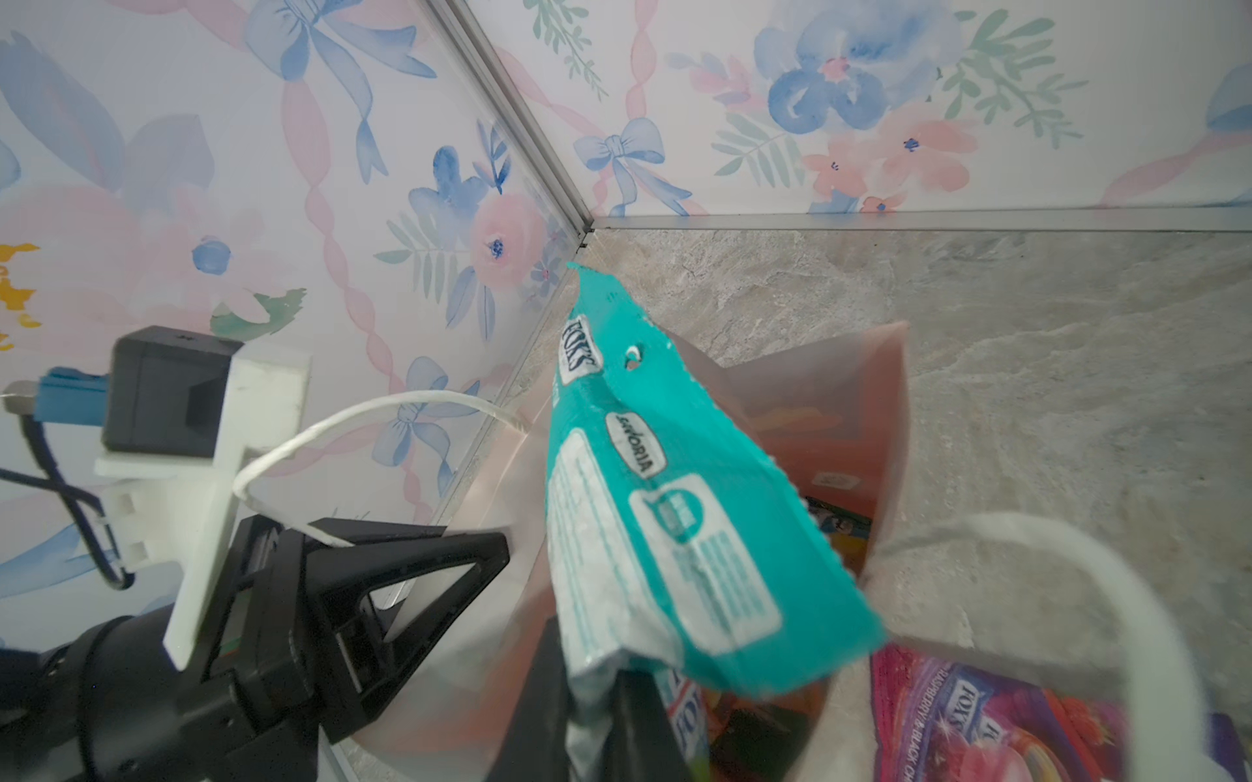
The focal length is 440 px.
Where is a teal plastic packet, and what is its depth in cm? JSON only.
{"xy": [675, 530], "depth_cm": 7.4}
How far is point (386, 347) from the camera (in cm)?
54.6
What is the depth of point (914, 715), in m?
0.27
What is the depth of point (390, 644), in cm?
18.4
